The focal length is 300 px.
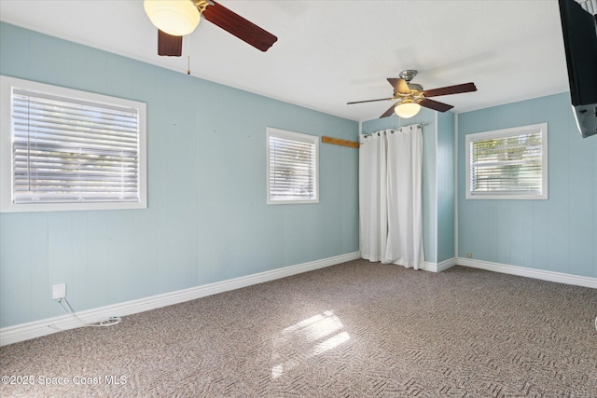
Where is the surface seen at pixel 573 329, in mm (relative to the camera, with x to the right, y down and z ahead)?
(2376, 1129, 2598)

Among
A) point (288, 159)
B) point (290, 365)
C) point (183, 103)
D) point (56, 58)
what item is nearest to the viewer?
point (290, 365)

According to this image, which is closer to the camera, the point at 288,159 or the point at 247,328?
the point at 247,328

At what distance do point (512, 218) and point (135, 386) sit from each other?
16.3ft

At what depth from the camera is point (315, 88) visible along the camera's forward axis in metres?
3.85

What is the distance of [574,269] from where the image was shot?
3.93m

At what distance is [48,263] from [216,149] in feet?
6.33

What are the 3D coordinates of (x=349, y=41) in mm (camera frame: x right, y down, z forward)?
(454, -1406, 2680)

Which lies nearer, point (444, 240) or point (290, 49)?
point (290, 49)

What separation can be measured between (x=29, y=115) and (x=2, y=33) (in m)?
0.64

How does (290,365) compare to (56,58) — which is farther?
(56,58)

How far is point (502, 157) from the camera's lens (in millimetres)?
4520

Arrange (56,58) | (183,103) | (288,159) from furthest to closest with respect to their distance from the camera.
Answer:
(288,159), (183,103), (56,58)

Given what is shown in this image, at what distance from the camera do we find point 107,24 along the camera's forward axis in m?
2.43

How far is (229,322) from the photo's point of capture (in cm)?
279

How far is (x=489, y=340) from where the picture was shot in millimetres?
2422

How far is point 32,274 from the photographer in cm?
251

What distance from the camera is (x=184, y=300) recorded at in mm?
3326

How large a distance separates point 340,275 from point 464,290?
1576 mm

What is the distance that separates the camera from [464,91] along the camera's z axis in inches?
115

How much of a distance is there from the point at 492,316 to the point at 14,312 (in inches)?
166

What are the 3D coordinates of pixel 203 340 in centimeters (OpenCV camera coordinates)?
(-77, 115, 244)

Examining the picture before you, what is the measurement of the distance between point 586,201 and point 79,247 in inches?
227
